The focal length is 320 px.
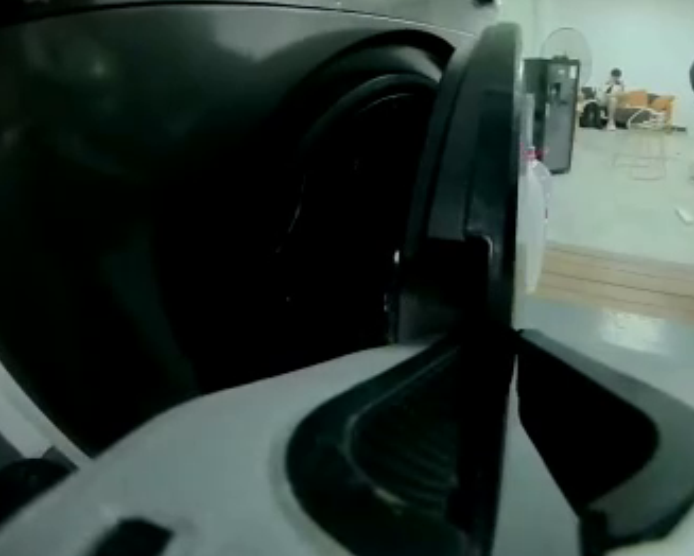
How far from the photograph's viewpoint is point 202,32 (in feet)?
0.398

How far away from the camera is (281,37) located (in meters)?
0.144

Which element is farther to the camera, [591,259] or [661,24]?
[661,24]

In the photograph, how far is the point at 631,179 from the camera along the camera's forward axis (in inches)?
74.23

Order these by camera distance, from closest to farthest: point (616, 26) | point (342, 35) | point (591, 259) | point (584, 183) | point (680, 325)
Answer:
point (342, 35), point (680, 325), point (591, 259), point (584, 183), point (616, 26)

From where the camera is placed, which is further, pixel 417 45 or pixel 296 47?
pixel 417 45

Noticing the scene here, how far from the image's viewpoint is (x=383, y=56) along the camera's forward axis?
193mm

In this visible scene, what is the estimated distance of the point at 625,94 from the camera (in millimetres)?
3070

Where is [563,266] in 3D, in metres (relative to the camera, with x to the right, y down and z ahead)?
(0.834, -0.005, 1.087)

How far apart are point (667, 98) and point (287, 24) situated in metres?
5.891

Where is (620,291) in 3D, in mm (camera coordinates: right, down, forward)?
(915, 110, 864)

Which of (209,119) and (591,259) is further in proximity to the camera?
(591,259)

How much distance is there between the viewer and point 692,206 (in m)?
1.369

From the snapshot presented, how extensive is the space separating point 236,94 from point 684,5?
20.407ft

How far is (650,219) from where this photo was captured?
138.7 centimetres

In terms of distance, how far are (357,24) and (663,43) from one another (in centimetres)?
592.1

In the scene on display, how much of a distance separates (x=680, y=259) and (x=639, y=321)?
927 mm

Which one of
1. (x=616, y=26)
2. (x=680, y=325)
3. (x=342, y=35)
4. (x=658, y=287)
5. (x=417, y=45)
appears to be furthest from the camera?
(x=616, y=26)

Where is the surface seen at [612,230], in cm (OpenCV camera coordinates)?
(146.0, -19.1, 138.5)

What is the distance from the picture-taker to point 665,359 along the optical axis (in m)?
0.530

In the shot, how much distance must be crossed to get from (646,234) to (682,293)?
0.776 m

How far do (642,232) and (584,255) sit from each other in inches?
25.73

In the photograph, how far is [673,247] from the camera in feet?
3.697
